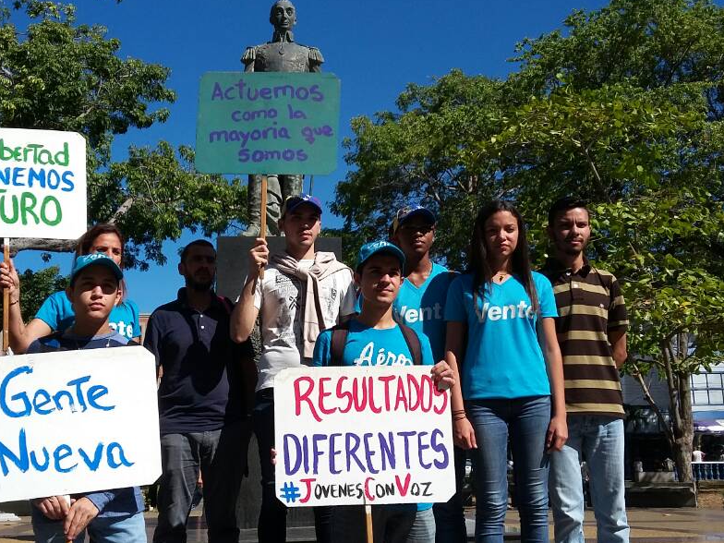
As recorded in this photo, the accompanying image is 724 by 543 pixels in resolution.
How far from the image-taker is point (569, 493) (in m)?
3.70

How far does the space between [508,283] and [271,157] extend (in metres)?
1.52

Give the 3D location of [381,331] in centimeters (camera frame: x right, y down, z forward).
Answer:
(8, 25, 348)

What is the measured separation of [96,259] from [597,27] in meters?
19.9

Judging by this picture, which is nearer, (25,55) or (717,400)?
(25,55)

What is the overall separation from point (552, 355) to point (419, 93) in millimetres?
26093

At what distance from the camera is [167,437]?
3.66 metres

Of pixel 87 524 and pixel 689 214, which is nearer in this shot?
pixel 87 524

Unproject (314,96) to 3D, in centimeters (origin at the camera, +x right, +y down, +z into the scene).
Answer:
(-26, -95, 457)

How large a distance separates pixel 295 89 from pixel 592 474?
247 centimetres

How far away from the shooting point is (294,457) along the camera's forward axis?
313 centimetres

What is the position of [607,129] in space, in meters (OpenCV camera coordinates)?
(3.28, -1.90, 11.49)

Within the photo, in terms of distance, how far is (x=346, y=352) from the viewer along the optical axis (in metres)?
3.41

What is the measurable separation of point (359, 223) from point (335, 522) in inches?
914

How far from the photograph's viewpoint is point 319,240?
5.87 metres

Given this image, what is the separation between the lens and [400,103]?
95.6ft

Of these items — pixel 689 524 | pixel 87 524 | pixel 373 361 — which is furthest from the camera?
pixel 689 524

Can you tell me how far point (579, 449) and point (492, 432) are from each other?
0.52 m

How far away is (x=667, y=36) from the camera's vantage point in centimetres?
2052

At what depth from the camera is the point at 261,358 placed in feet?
12.9

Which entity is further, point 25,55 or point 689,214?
point 25,55

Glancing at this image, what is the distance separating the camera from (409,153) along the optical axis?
24484 mm

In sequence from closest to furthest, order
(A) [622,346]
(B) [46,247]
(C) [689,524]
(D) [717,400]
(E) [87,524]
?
1. (E) [87,524]
2. (A) [622,346]
3. (C) [689,524]
4. (B) [46,247]
5. (D) [717,400]
